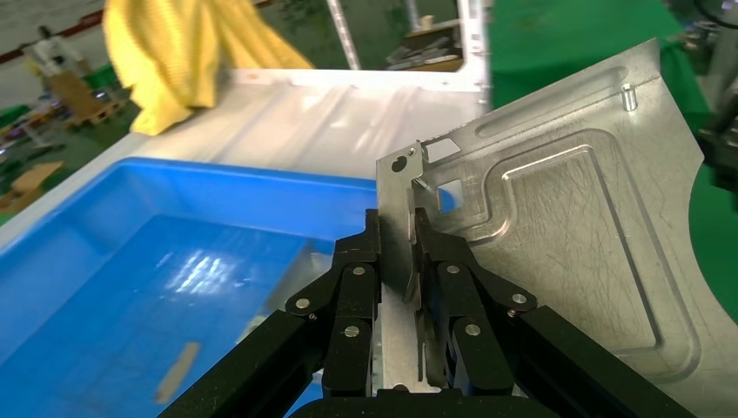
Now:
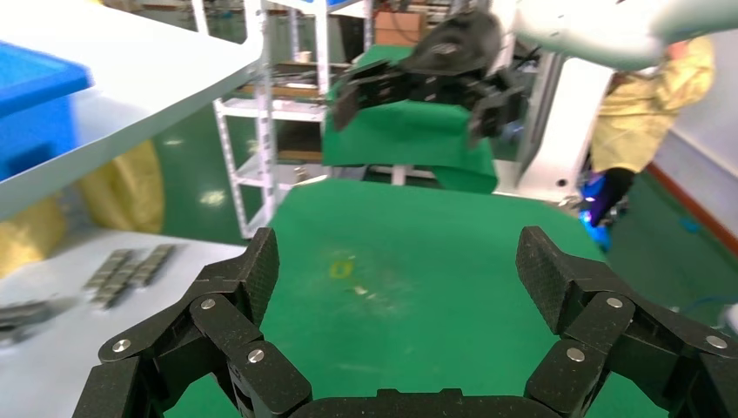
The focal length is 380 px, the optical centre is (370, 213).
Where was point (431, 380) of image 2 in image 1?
out of view
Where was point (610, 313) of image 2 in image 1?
on the gripper
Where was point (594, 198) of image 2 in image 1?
out of view
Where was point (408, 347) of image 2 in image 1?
out of view
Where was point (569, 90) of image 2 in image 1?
out of view
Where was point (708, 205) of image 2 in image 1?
out of view
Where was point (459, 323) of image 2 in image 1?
out of view
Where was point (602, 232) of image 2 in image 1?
out of view
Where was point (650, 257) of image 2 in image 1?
out of view
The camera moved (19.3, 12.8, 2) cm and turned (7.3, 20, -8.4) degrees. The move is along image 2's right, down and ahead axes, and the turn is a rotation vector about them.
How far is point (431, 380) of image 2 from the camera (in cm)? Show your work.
Match in image 1: out of view, so can't triangulate
Depth ≈ 44.1 cm
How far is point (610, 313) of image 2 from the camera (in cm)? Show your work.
Match in image 1: it moves with the camera, so can't triangulate
Depth ≈ 9.9 cm
